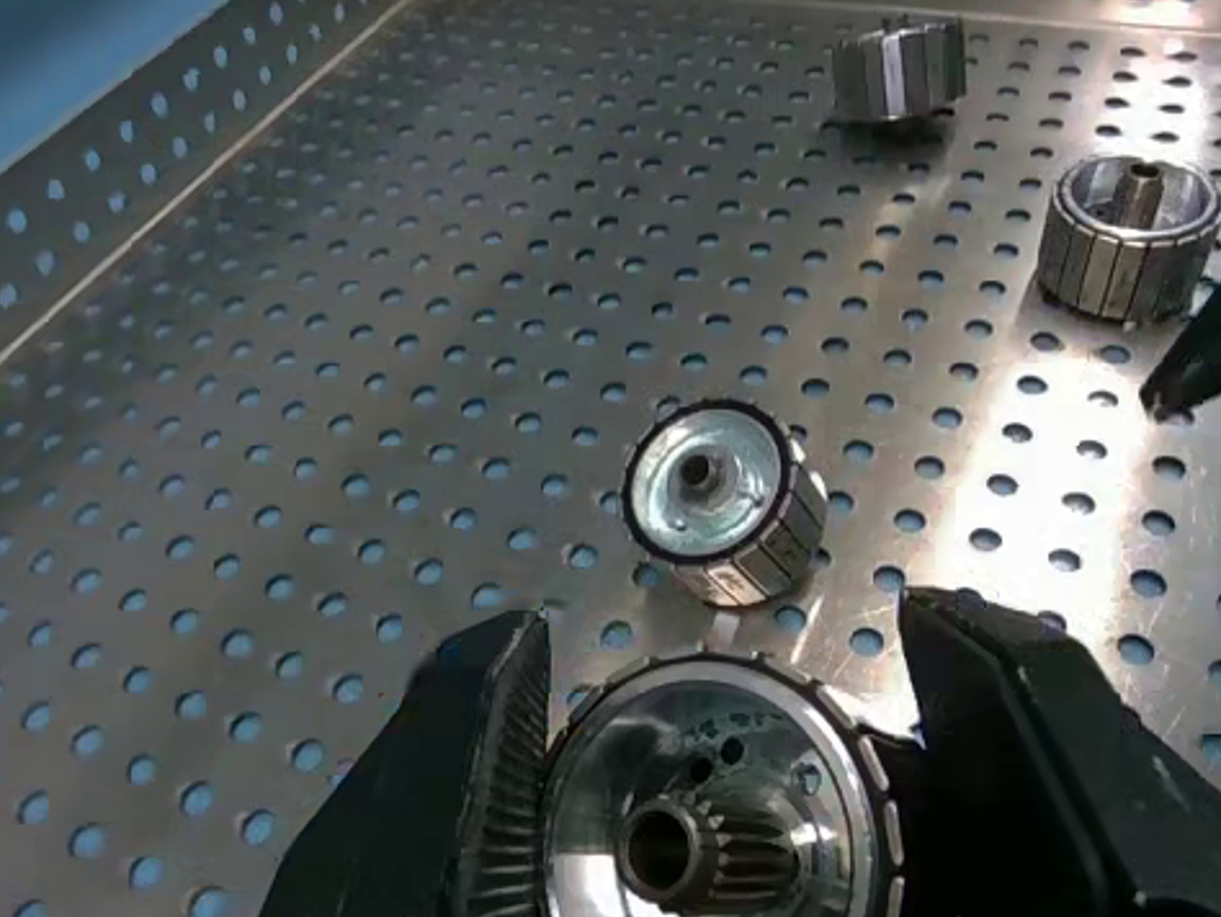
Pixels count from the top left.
the metal roller @ 1132,222 grasp width - 4 cm
the metal roller @ 1132,222 z-depth - 25 cm
